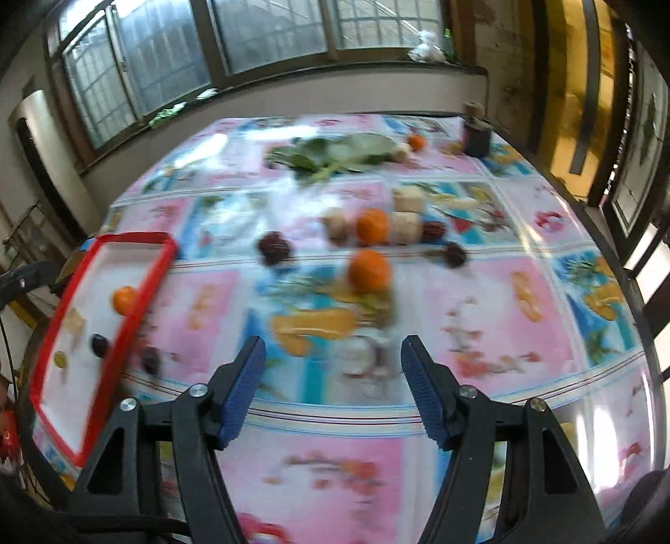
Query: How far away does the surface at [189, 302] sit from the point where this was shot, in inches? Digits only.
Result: 8.9
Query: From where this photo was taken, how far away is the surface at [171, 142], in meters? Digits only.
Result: 1.099
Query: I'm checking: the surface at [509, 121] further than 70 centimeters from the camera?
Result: Yep
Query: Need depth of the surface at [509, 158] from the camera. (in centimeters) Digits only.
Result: 31.6
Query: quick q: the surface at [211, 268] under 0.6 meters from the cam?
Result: Yep
